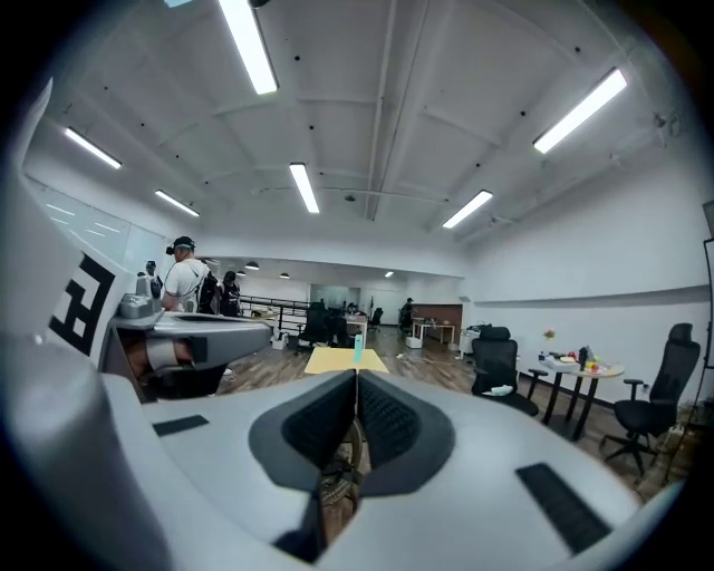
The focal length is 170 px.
Report the point-to-point distance between the point at [288, 345] and the point at [412, 248].
1. 394 cm
2. 684 cm
3. 1189 cm
1

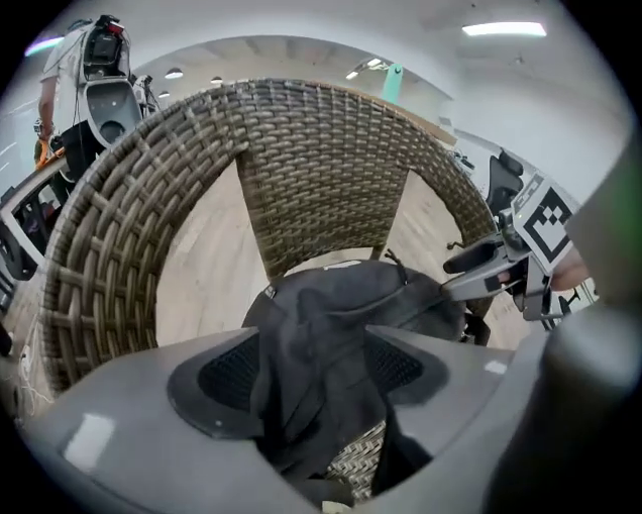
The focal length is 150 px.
Report the point-to-point distance between the point at [220, 269] and the point at [435, 235].
1. 107 cm
2. 181 cm
2

